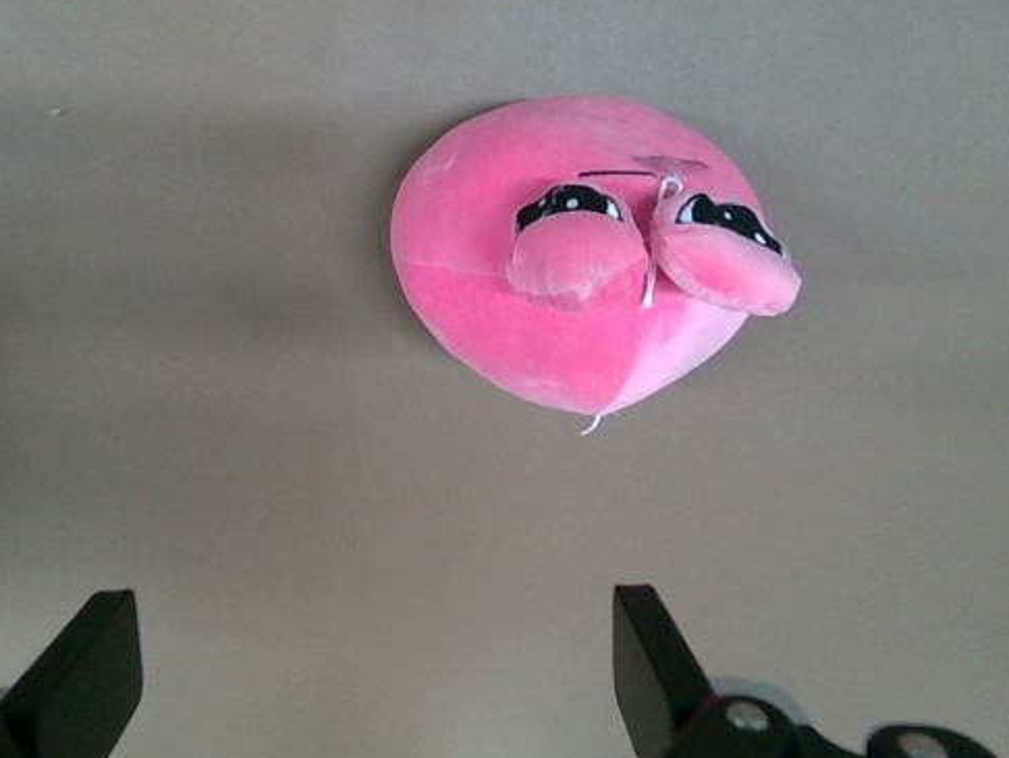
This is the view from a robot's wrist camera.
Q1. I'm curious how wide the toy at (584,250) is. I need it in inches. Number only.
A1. 6.3

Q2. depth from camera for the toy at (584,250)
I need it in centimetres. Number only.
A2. 28.2

